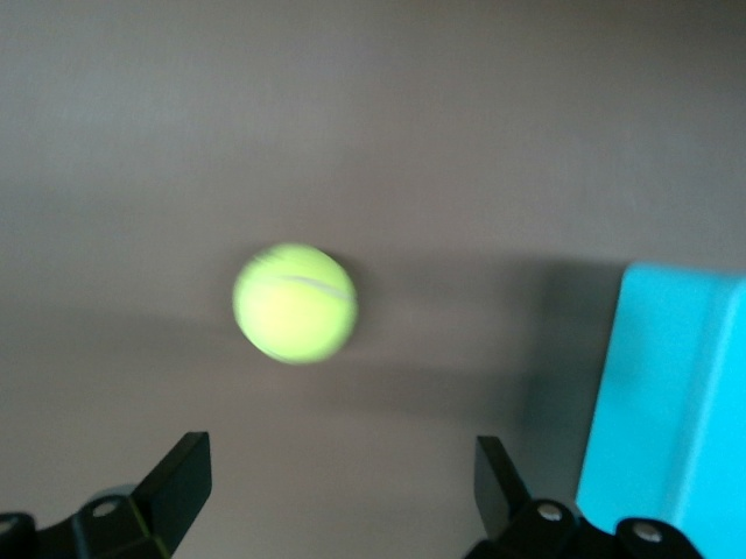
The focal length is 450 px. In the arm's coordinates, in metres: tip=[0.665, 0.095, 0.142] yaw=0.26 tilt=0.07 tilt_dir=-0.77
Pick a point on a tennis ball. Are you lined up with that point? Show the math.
Tennis ball: pixel (294, 296)
Spot straight below the gripper: (350, 335)
Error right in the picture ≈ -0.031 m
Error up in the picture ≈ 0.036 m
Picture right, in the arm's axes = (cos(yaw), sin(yaw)) = (cos(0.26), sin(0.26)) = (0.966, 0.257)
Picture up, in the arm's axes = (-sin(yaw), cos(yaw)) = (-0.257, 0.966)
Move = error right × picture right + error up × picture up = -0.031 × (0.966, 0.257) + 0.036 × (-0.257, 0.966) = (-0.039, 0.027) m
New position = tip + move = (0.665, 0.095) + (-0.039, 0.027) = (0.626, 0.122) m
Distance to move = √((-0.039)² + 0.027²) = 0.047 m
Lined up (within 0.02 m)? 0.047 ≥ 0.02, so no
